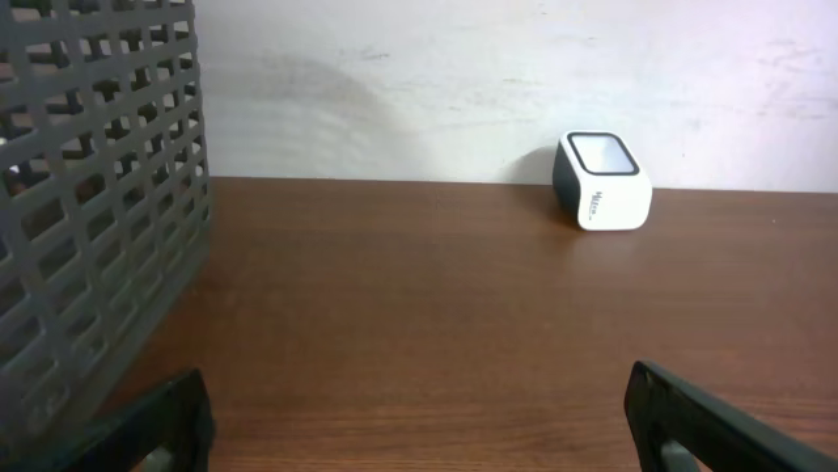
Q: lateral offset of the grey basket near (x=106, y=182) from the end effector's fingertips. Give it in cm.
18.2 cm left
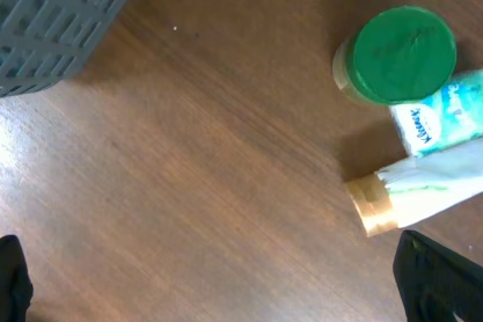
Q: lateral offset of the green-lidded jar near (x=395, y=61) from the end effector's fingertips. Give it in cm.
12.2 cm right
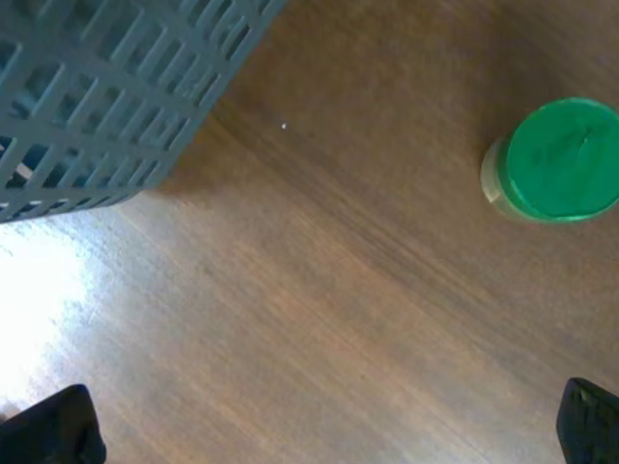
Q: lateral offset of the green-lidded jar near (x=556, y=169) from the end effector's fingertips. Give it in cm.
12.1 cm right
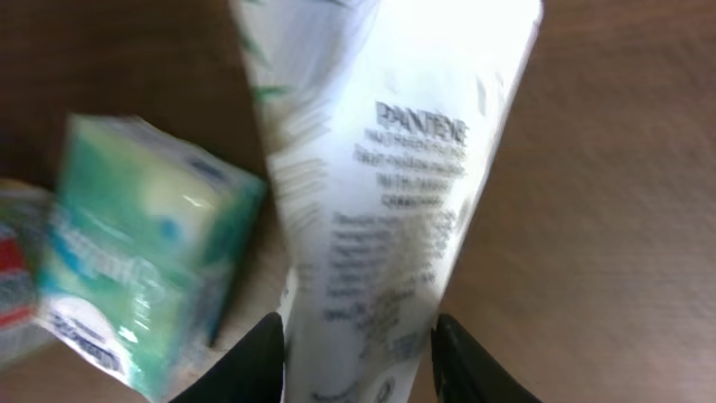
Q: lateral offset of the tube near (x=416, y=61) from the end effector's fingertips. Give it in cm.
1.5 cm right
